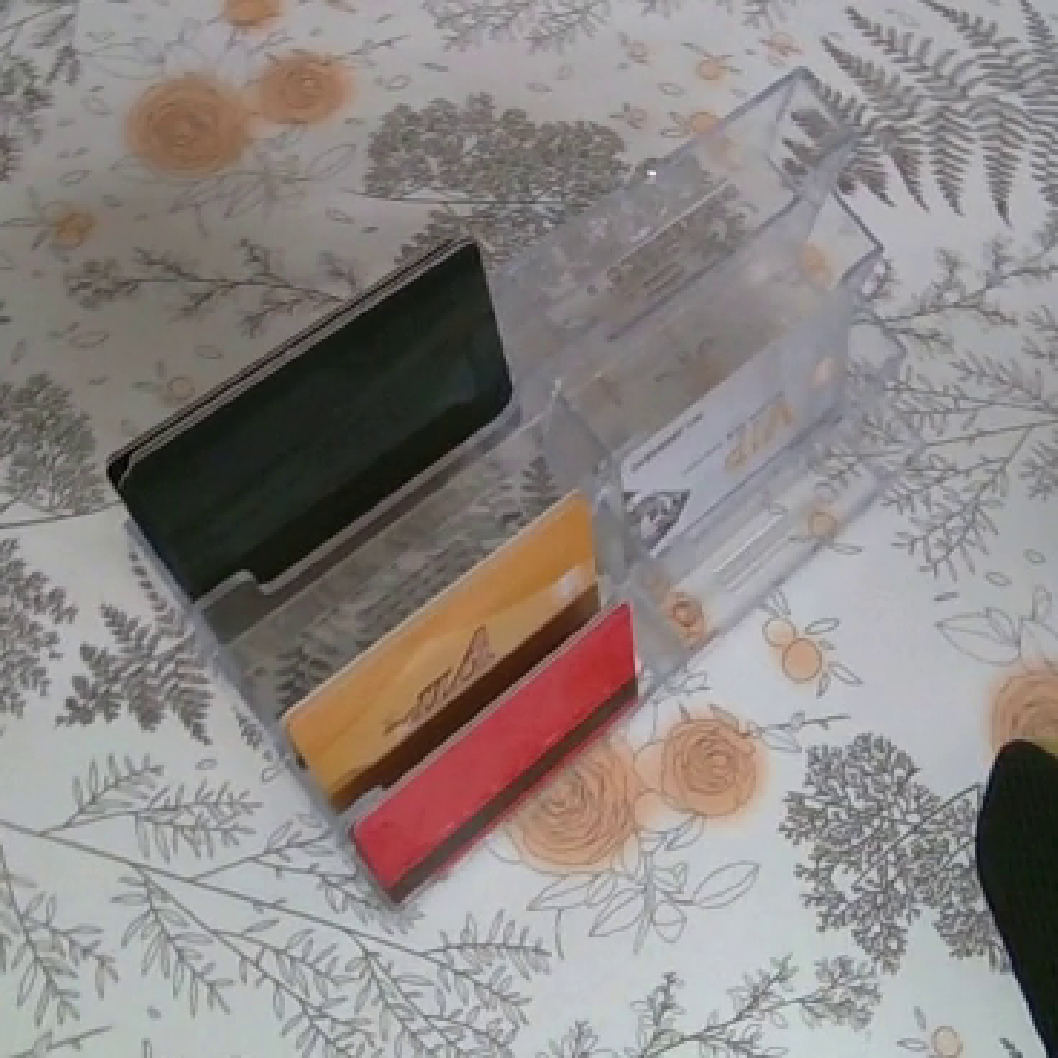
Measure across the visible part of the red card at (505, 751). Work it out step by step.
Physical size ≈ 8.6 cm
Opposite edges: (368, 868), (631, 645)
Size in pixels = √((631 − 368)² + (868 − 645)²) = 345 px
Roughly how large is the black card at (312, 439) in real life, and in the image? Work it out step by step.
Physical size ≈ 8.7 cm
Opposite edges: (150, 546), (494, 321)
Size in pixels = √((494 − 150)² + (546 − 321)²) = 411 px
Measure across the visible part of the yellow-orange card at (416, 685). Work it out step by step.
Physical size ≈ 8.7 cm
Opposite edges: (302, 773), (594, 549)
Size in pixels = √((594 − 302)² + (773 − 549)²) = 368 px
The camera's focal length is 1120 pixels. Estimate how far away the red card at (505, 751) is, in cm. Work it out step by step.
Distance = focal length × physical size ÷ size in pixels = 1120 × 8.6 ÷ 345 = 27.9 cm
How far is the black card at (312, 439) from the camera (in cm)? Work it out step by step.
Distance = focal length × physical size ÷ size in pixels = 1120 × 8.7 ÷ 411 = 23.7 cm
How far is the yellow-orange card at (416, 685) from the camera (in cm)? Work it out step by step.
Distance = focal length × physical size ÷ size in pixels = 1120 × 8.7 ÷ 368 = 26.5 cm
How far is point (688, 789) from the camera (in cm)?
30.9
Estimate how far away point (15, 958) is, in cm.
27.6
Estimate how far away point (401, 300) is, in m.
0.23
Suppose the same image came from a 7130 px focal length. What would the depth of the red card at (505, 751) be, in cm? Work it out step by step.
Distance = focal length × physical size ÷ size in pixels = 7130 × 8.6 ÷ 345 = 177.7 cm
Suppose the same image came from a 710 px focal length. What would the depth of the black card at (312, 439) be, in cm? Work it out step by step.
Distance = focal length × physical size ÷ size in pixels = 710 × 8.7 ÷ 411 = 15.0 cm
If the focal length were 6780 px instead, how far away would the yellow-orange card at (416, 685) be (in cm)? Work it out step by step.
Distance = focal length × physical size ÷ size in pixels = 6780 × 8.7 ÷ 368 = 160.3 cm
